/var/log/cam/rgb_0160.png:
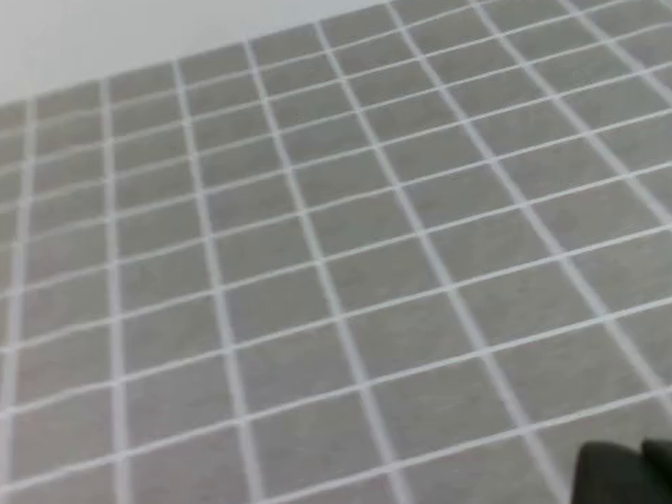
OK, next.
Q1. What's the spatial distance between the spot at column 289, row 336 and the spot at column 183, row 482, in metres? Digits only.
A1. 0.081

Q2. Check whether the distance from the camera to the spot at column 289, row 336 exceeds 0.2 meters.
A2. Yes.

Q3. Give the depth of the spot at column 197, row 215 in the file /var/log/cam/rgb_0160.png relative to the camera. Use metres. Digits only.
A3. 0.447

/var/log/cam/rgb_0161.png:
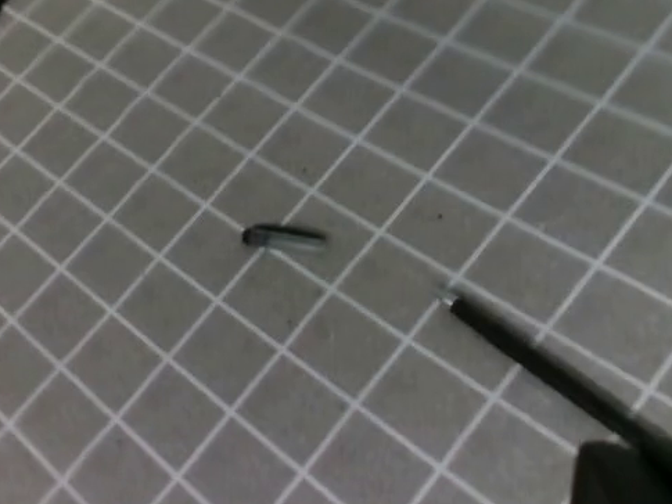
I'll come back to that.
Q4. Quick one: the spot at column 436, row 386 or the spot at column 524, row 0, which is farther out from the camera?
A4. spot at column 524, row 0

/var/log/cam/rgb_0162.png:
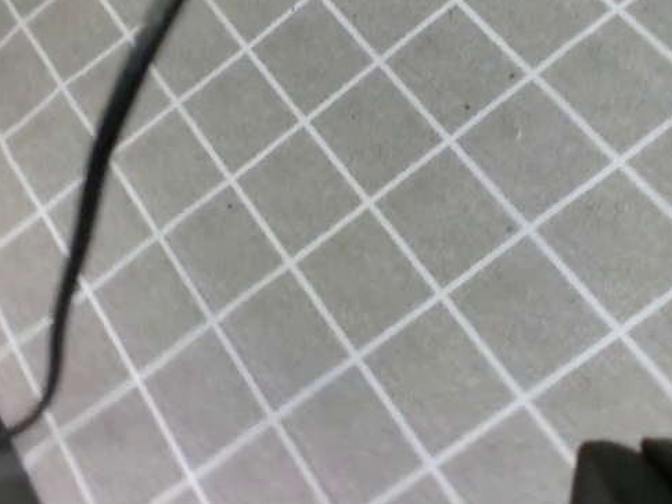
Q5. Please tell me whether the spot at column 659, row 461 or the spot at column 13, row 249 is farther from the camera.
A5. spot at column 13, row 249

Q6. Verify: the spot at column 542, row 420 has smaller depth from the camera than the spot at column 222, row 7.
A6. Yes.

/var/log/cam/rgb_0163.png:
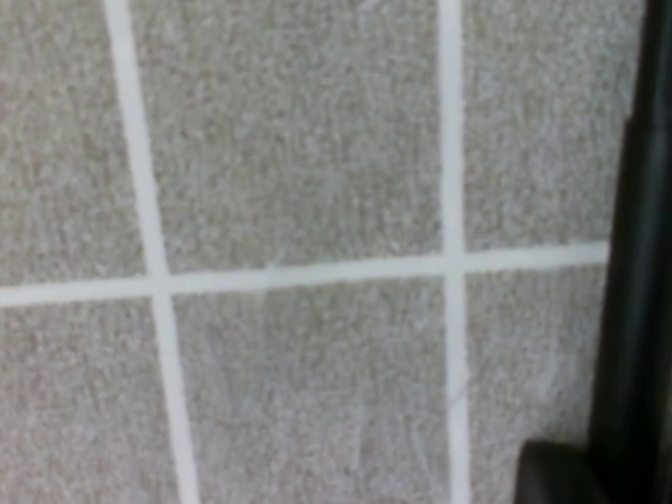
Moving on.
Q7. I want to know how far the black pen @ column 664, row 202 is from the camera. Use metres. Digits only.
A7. 0.088

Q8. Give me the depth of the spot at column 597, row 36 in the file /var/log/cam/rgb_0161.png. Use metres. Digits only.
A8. 0.426

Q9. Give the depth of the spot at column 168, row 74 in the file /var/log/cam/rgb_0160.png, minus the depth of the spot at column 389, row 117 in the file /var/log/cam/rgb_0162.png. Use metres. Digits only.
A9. 0.247

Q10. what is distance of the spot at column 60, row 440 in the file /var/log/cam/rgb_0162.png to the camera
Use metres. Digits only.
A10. 0.295

